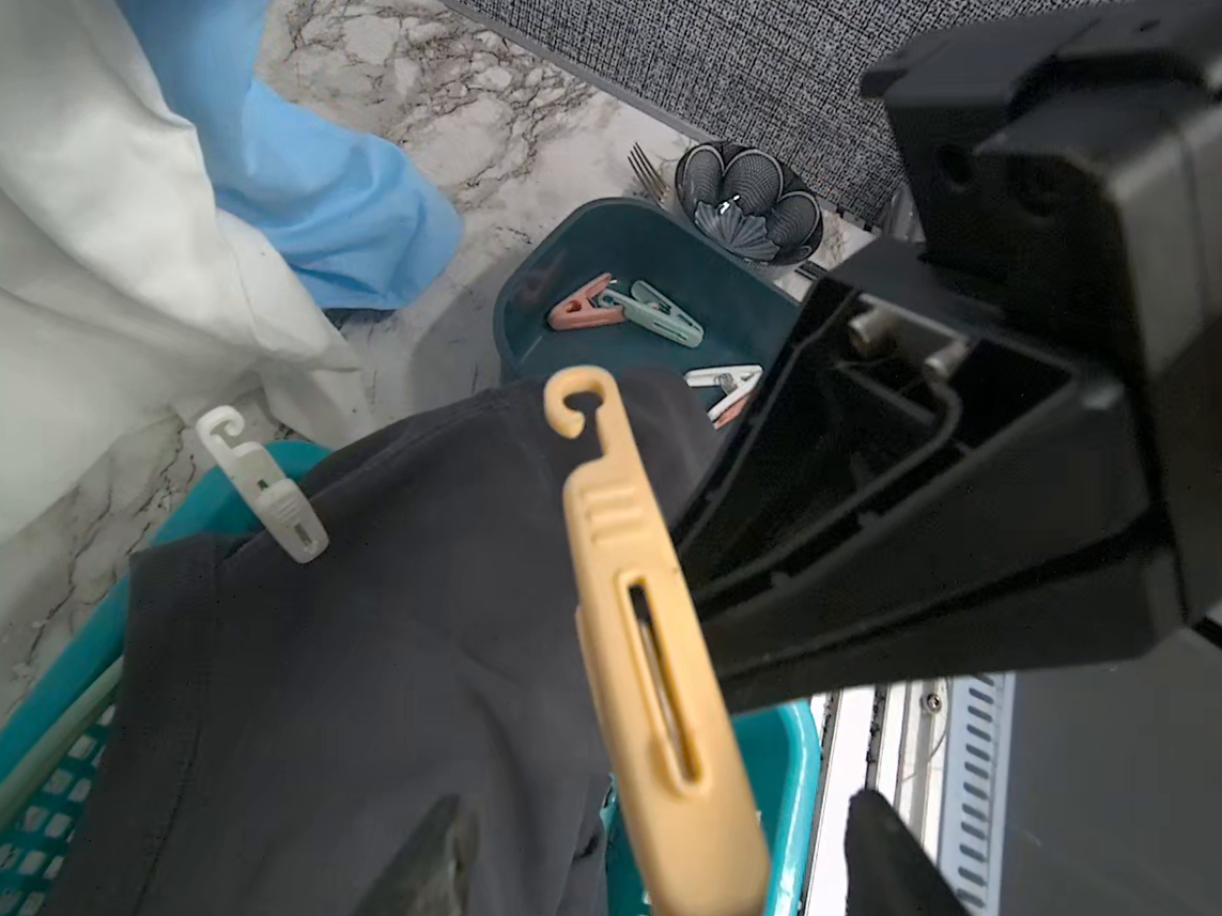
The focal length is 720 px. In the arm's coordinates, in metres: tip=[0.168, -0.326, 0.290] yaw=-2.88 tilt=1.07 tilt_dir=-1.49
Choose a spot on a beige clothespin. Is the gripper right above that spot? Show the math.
Beige clothespin: pixel (645, 655)
Where the gripper would land: (645, 826)
Offset right in the picture: about -0.006 m
Offset up in the picture: about 0.015 m
Picture right, in the arm's axes = (cos(yaw), sin(yaw)) = (cos(-2.88), sin(-2.88)) = (-0.966, -0.259)
Picture up, in the arm's axes = (-sin(yaw), cos(yaw)) = (0.259, -0.966)
Move = offset right * picture right + offset up * picture up = -0.006 * (-0.966, -0.259) + 0.015 * (0.259, -0.966) = (0.010, -0.013) m
Target = tip + move = (0.168, -0.326) + (0.010, -0.013) = (0.178, -0.339) m
Distance to move = sqrt(0.010^2 + (-0.013)^2) = 0.016 m
Lined up (within 0.02 m)? 0.016 < 0.02, so yes
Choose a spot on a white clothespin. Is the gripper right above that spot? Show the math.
White clothespin: pixel (262, 484)
Where the gripper would land: (645, 826)
Offset right in the picture: about -0.089 m
Offset up in the picture: about 0.104 m
Picture right, in the arm's axes = (cos(yaw), sin(yaw)) = (cos(-2.88), sin(-2.88)) = (-0.966, -0.259)
Picture up, in the arm's axes = (-sin(yaw), cos(yaw)) = (0.259, -0.966)
Move = offset right * picture right + offset up * picture up = -0.089 * (-0.966, -0.259) + 0.104 * (0.259, -0.966) = (0.113, -0.077) m
Target = tip + move = (0.168, -0.326) + (0.113, -0.077) = (0.281, -0.403) m
Distance to move = sqrt(0.113^2 + (-0.077)^2) = 0.137 m
Lined up (within 0.02 m)? 0.137 >= 0.02, so no
